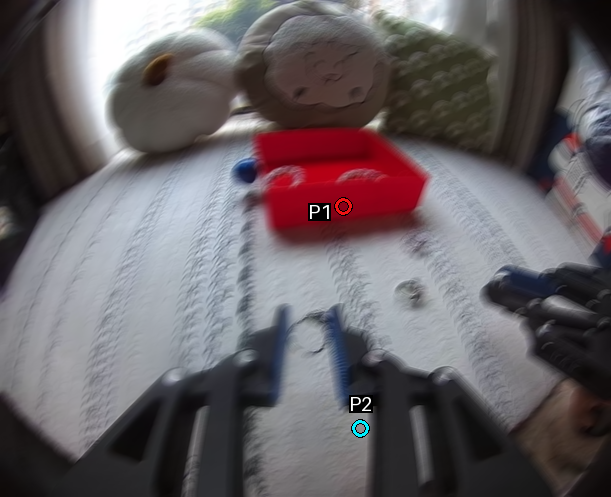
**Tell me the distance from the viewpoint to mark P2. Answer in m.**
Close to 0.126 meters.

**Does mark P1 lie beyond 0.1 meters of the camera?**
yes

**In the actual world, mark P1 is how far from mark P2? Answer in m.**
0.214 meters

